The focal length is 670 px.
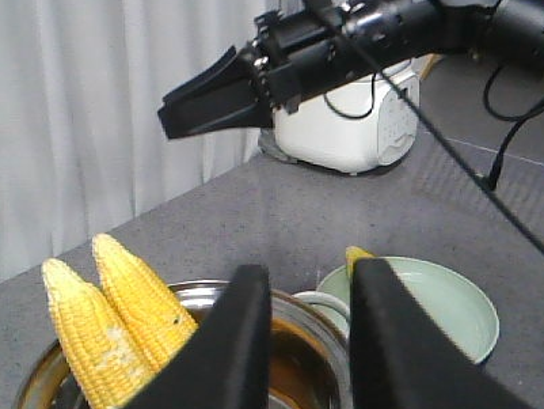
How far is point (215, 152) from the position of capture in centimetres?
104.8

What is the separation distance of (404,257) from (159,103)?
39.3 cm

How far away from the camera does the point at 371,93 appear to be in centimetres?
96.4

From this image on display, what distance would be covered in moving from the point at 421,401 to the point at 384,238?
0.842 metres

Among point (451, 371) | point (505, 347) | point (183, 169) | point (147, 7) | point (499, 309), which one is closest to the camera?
point (451, 371)

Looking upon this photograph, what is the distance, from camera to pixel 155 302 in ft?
1.767

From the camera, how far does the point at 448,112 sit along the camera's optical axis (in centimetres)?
129.8

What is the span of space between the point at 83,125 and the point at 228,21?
0.266m

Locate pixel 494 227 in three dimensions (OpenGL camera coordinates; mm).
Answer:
(310, -32, -932)

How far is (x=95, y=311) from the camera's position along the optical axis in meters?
0.510

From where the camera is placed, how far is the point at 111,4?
81.6 centimetres

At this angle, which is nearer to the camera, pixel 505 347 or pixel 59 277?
pixel 59 277

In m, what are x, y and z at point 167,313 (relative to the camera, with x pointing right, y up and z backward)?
(-0.081, -0.083, -0.539)

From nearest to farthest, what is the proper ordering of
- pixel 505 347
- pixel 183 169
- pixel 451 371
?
1. pixel 451 371
2. pixel 505 347
3. pixel 183 169

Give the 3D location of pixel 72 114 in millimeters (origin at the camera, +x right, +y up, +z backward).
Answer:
(-241, 109, -823)

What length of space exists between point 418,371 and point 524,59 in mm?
423

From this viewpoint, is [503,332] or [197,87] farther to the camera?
[503,332]

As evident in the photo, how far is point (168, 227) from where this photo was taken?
936mm

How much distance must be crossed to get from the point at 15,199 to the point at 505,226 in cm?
64.3

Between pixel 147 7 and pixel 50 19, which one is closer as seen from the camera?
pixel 50 19

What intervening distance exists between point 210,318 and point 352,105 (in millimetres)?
908

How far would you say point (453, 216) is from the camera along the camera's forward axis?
0.959 m

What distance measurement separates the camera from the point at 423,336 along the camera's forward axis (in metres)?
0.091
